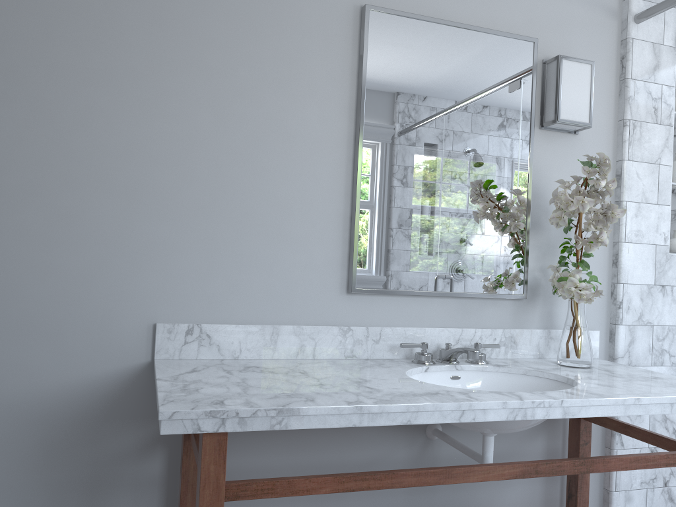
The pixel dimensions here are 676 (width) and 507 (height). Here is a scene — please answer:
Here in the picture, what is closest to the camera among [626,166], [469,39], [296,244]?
[296,244]

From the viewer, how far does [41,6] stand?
5.55 ft

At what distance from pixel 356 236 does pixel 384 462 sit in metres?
0.79

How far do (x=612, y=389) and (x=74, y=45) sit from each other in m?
1.84

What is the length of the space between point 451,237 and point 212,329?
34.9 inches

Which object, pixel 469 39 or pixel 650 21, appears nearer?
pixel 469 39

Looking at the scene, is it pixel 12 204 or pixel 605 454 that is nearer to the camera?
pixel 12 204

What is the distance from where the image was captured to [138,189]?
5.82 ft

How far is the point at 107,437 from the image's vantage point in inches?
68.5

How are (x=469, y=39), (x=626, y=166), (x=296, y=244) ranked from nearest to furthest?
(x=296, y=244) < (x=469, y=39) < (x=626, y=166)

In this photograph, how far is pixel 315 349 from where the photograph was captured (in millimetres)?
1924

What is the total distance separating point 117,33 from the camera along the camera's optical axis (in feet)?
5.76

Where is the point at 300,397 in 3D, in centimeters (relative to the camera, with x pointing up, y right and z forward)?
(-33, -9, 136)

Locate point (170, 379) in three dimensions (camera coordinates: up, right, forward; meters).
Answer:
(-0.32, -0.42, 1.48)

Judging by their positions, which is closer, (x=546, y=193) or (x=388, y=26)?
(x=388, y=26)

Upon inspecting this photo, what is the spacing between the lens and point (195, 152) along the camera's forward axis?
1.83 meters

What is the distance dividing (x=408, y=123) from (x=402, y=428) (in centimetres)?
106

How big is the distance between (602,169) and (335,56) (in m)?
0.94

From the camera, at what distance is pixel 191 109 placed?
71.8 inches

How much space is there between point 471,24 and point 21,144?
5.11ft

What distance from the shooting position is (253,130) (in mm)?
1884

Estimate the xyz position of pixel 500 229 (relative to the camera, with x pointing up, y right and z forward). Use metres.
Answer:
(0.09, 0.59, 2.14)

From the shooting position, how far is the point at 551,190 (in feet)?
7.35
